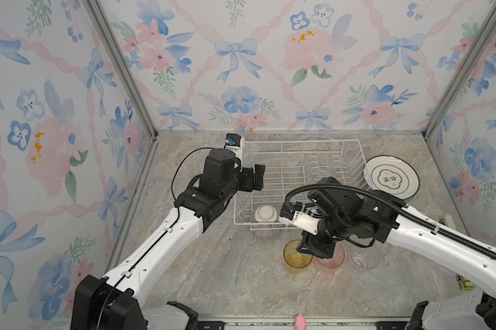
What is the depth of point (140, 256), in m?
0.460
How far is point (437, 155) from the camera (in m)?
1.211
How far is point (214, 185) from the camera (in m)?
0.603
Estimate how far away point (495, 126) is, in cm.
89.5
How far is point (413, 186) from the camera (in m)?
1.018
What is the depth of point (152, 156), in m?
1.177
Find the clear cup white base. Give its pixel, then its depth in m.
(263, 234), 0.897 m
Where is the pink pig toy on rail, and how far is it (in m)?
(300, 323), 0.767 m
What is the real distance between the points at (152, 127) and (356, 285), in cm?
99.2
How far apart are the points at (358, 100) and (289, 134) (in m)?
0.313
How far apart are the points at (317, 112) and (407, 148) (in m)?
0.397
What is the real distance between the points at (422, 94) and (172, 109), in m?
0.995
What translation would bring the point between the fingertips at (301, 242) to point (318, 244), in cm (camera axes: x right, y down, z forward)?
2.7, -2.4, -10.1
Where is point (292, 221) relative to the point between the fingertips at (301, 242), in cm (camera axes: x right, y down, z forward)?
-2.9, -7.0, -8.6
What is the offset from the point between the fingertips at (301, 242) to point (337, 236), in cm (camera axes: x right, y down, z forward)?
6.2, -4.9, -12.8
